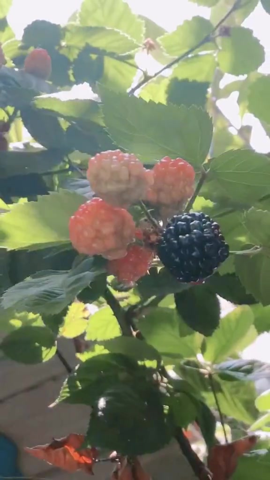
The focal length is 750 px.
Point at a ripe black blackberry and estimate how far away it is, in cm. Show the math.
Pixel: (192, 246)
Opposite edges: (186, 282), (198, 212)
Apparent size = √((198 - 186)² + (282 - 212)²) = 71 px
Real size ≈ 2.3 cm
Depth = focal length · real size / apparent size = 750 · 2.3 / 71 = 24.3 cm
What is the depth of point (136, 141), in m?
0.267
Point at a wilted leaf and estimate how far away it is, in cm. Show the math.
Pixel: (66, 453)
Opposite edges: (24, 447), (96, 457)
Apparent size = √((96 - 24)² + (457 - 447)²) = 73 px
Real size ≈ 3.2 cm
Depth = focal length · real size / apparent size = 750 · 3.2 / 73 = 32.9 cm
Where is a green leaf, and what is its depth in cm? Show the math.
Pixel: (157, 127)
Opposite edges: (103, 111), (209, 144)
Apparent size = √((209 - 103)² + (144 - 111)²) = 111 px
Real size ≈ 3.9 cm
Depth = focal length · real size / apparent size = 750 · 3.9 / 111 = 26.4 cm
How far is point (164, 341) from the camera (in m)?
0.350
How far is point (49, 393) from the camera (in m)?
0.473
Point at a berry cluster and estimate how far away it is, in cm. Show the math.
Pixel: (141, 243)
Opposite edges: (88, 178), (220, 262)
Apparent size = √((220 - 88)² + (262 - 178)²) = 156 px
Real size ≈ 5.1 cm
Depth = focal length · real size / apparent size = 750 · 5.1 / 156 = 24.5 cm
